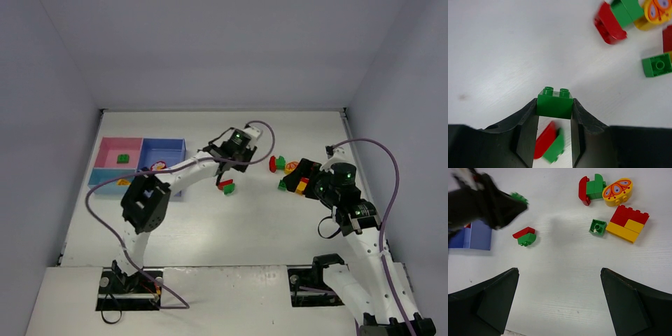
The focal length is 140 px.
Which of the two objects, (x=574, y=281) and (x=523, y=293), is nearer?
(x=574, y=281)

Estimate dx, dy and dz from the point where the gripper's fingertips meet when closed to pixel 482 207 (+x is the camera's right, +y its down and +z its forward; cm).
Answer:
(-12.5, -9.3, 7.6)

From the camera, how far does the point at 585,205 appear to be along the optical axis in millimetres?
350

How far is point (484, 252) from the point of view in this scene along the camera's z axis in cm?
51.5

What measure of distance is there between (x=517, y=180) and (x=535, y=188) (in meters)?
0.092

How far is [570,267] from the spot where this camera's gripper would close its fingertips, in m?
0.210

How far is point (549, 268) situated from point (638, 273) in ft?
0.716

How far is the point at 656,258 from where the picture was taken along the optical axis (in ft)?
0.904

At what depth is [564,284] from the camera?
0.359 meters

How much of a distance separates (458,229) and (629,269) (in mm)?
333

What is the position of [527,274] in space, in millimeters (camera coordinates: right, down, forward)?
(-94, 69, 416)

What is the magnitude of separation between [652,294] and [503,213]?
0.260 metres

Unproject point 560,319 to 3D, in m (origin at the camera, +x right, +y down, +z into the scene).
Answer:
(0.005, 0.175, 0.355)

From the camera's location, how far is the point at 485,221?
0.813ft

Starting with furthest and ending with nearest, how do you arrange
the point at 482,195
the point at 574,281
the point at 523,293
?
the point at 523,293 → the point at 574,281 → the point at 482,195

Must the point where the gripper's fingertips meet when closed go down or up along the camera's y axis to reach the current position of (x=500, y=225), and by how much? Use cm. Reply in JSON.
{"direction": "up", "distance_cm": 7.1}

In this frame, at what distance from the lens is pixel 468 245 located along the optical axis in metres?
0.558

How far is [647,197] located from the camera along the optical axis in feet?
0.962

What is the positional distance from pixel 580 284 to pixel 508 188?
16.13 inches

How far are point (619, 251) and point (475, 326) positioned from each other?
29.8 cm

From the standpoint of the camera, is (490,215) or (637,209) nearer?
(490,215)

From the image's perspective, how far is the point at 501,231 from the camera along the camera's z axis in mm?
485

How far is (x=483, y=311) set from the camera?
84mm

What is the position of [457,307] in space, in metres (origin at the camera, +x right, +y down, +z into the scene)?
(-0.048, 0.026, 0.064)

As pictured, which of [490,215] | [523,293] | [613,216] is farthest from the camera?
[523,293]

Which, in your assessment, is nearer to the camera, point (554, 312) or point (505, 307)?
point (505, 307)

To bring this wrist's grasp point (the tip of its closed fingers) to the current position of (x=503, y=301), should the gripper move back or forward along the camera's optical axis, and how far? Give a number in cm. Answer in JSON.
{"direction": "back", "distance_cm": 3.6}
